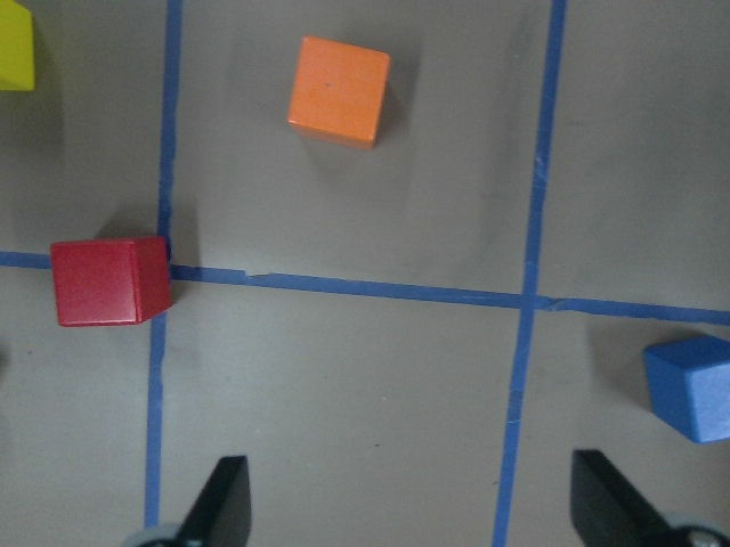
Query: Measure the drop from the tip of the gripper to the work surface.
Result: 19.5 centimeters
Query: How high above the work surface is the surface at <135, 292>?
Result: 5.1 centimeters
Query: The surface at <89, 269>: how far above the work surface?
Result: 5.1 centimeters
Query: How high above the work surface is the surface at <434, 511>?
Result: 0.0 centimeters
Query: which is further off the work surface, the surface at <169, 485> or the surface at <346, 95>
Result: the surface at <346, 95>
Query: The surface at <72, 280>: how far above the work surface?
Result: 5.1 centimeters
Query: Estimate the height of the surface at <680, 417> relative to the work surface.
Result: 2.7 centimeters
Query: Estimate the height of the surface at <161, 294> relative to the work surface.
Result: 2.3 centimeters
